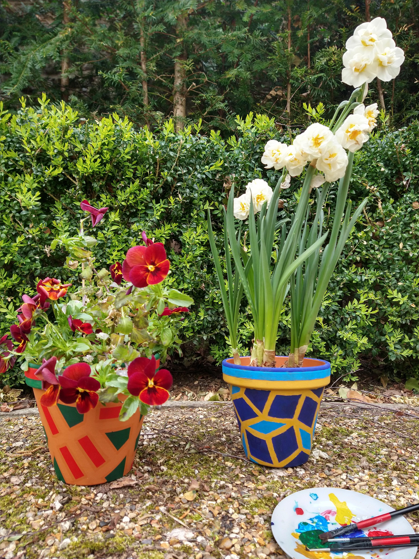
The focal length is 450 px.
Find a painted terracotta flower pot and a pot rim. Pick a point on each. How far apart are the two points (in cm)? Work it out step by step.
Painted terracotta flower pot: at (87, 439), depth ≈ 54.9 cm
Pot rim: at (277, 369), depth ≈ 60.1 cm
Difference in the image plane ≈ 25.0 cm
Depth difference = 60.1 − 54.9 = 5.2 cm
Total distance = √(difference in the image plane² + depth difference²) = √(25.0² + 5.2²) = 25.5 cm
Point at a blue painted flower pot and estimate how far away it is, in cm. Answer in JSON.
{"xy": [277, 408], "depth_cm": 60.8}
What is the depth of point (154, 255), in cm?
52.3
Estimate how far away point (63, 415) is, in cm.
55.0
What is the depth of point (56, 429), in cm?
56.1
